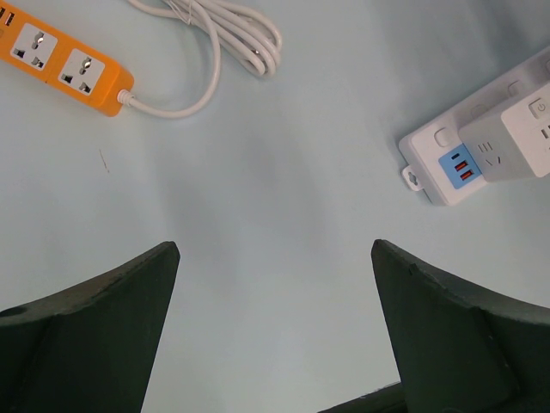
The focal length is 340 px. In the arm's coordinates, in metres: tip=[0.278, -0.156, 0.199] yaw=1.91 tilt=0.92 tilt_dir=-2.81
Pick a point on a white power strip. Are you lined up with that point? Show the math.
White power strip: pixel (436, 139)
Going straight down, the gripper lands at: (275, 233)
Gap right in the picture ≈ 0.154 m
Gap up in the picture ≈ 0.087 m
Picture right, in the arm's axes = (cos(yaw), sin(yaw)) = (cos(1.91), sin(1.91)) = (-0.333, 0.943)
Picture up, in the arm's axes = (-sin(yaw), cos(yaw)) = (-0.943, -0.333)
Move = gap right × picture right + gap up × picture up = 0.154 × (-0.333, 0.943) + 0.087 × (-0.943, -0.333) = (-0.133, 0.116) m
Goal = tip + move = (0.278, -0.156) + (-0.133, 0.116) = (0.145, -0.040) m
Length of the move = √((-0.133)² + 0.116²) = 0.176 m
Lined up (within 0.02 m)? 0.176 ≥ 0.02, so no
